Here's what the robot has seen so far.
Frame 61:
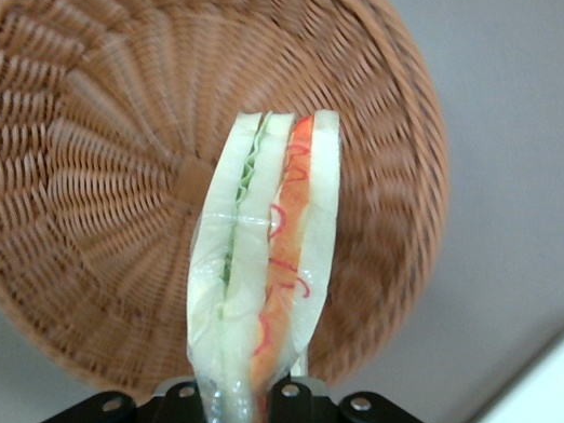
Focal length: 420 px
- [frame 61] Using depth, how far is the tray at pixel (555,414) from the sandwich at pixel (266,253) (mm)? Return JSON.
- {"estimate_mm": 286}
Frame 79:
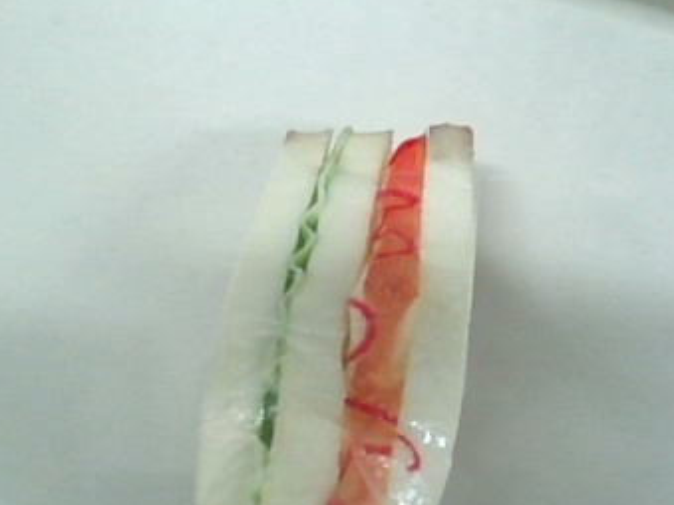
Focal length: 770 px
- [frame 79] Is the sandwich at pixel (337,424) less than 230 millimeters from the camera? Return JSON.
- {"estimate": true}
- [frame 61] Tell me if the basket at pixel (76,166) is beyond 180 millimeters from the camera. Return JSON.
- {"estimate": true}
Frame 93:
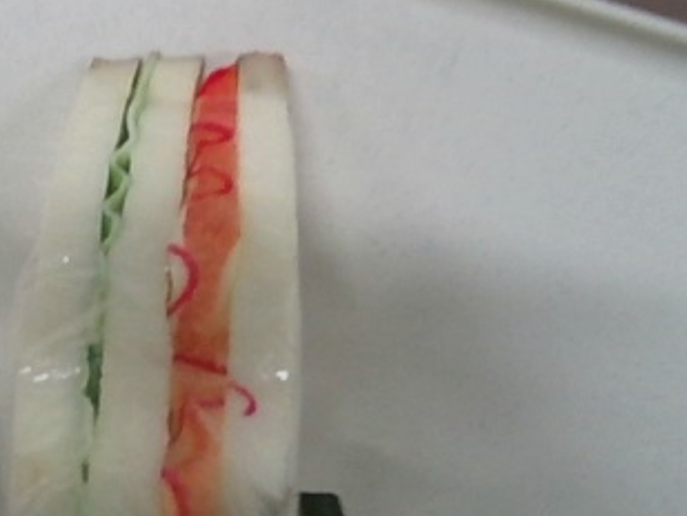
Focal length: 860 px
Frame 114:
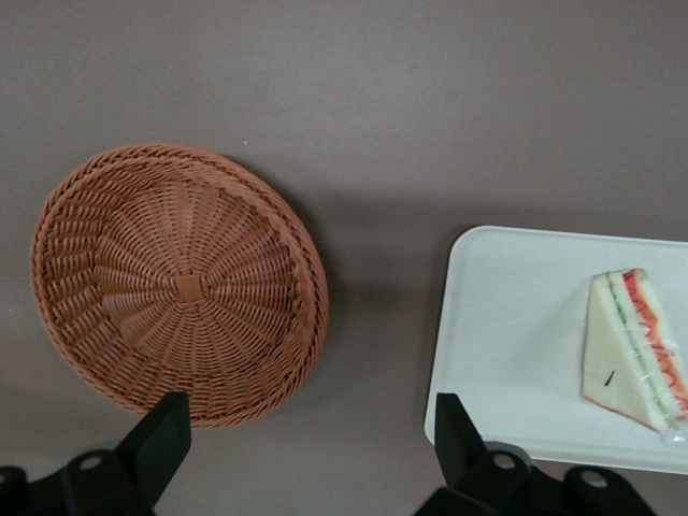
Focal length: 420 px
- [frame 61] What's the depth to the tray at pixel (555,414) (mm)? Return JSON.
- {"estimate_mm": 298}
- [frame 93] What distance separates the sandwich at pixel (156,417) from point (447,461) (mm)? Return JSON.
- {"estimate_mm": 111}
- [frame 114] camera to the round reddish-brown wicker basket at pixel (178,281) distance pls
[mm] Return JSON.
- {"estimate_mm": 437}
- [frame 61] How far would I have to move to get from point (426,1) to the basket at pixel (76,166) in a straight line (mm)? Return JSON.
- {"estimate_mm": 248}
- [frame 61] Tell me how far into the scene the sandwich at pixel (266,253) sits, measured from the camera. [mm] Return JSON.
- {"estimate_mm": 148}
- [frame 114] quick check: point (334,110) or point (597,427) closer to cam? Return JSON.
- {"estimate": "point (334,110)"}
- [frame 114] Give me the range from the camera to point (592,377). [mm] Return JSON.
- {"estimate_mm": 431}
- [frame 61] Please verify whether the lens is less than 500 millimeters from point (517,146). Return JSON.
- {"estimate": true}
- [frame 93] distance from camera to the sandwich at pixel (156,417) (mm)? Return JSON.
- {"estimate_mm": 138}
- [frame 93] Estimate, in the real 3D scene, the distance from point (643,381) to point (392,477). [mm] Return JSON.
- {"estimate_mm": 68}
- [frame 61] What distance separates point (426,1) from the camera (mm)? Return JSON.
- {"estimate_mm": 255}
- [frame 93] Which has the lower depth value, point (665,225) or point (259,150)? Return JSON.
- {"estimate": "point (259,150)"}
